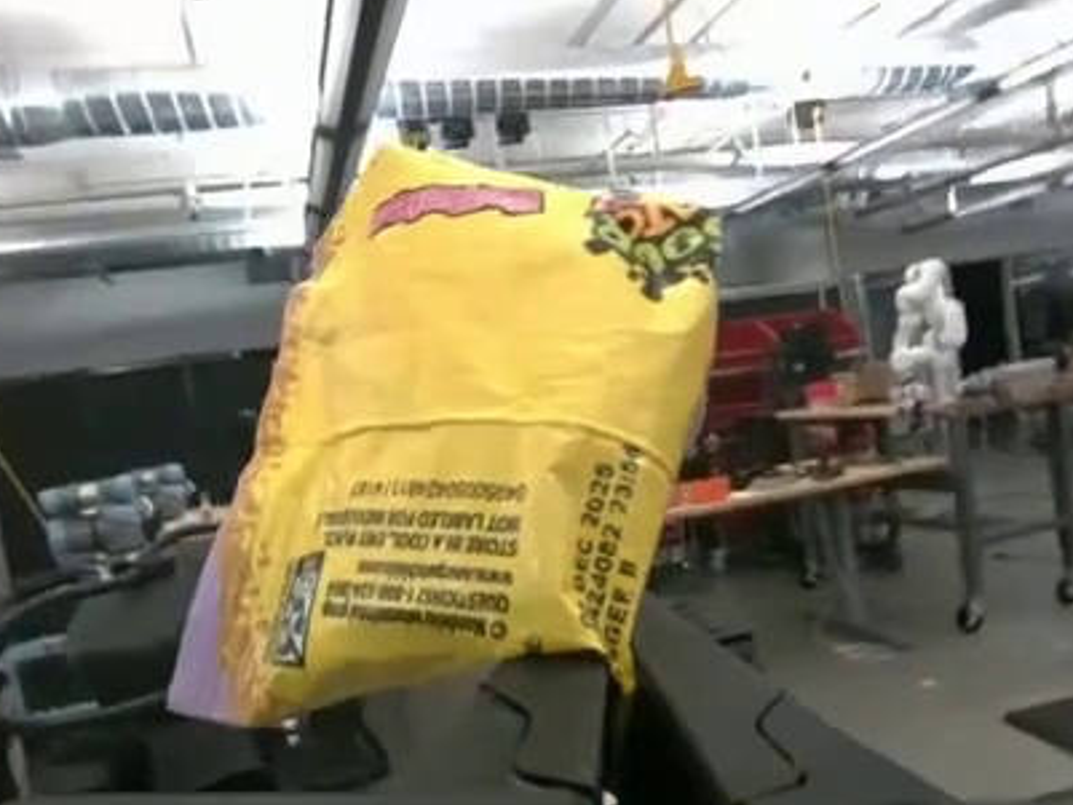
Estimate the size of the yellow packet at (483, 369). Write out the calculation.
True span ≈ 5.9 cm
Opposite edges: (409, 683), (529, 181)
Span in pixels = √((529 - 409)² + (683 - 181)²) = 516 px
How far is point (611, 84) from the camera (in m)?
4.218
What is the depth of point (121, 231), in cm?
457.8
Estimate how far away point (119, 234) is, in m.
4.587
